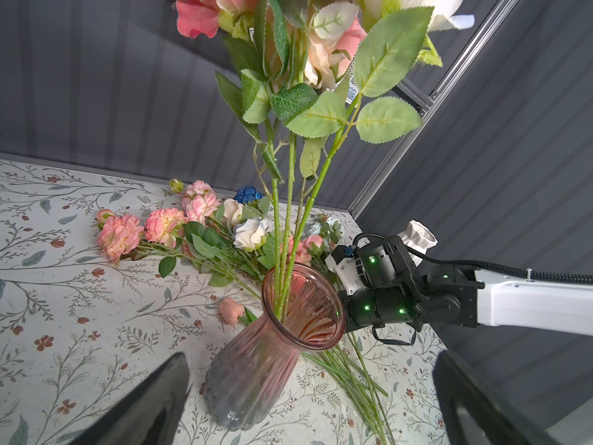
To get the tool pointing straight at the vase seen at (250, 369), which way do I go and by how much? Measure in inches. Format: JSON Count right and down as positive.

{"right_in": -2.6, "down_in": 6.8}

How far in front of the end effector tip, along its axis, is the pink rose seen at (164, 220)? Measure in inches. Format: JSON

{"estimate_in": 13.2}

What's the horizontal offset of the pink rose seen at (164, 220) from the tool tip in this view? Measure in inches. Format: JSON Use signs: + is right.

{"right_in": -10.0}

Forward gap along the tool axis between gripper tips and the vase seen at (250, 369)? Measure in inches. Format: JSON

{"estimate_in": 4.7}

